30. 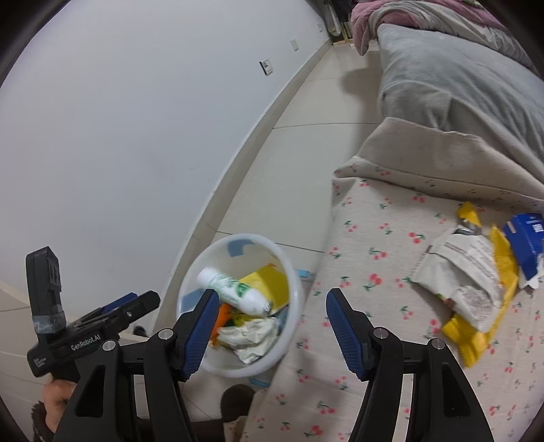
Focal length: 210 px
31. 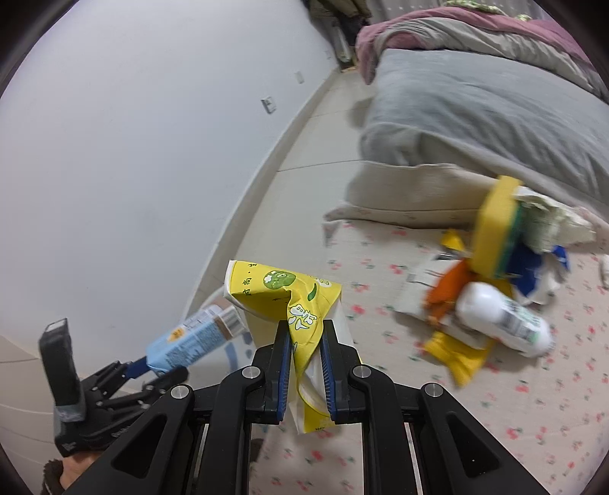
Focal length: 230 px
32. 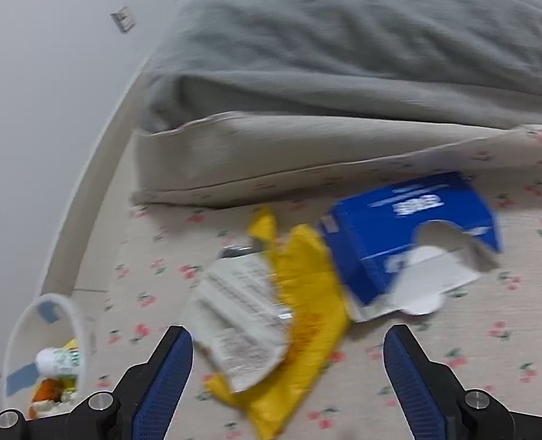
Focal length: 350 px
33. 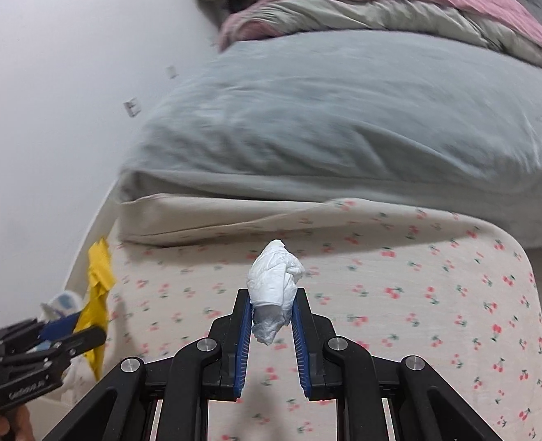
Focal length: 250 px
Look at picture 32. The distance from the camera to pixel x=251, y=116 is 8 inches.
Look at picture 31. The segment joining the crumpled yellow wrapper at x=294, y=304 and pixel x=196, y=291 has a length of 27 inches.
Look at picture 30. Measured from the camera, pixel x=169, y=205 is 23 inches away.
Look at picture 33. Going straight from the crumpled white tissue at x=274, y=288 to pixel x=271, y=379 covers 6 inches.
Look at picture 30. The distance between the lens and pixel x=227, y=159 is 30 inches.
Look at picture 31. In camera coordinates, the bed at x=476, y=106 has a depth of 6 inches.
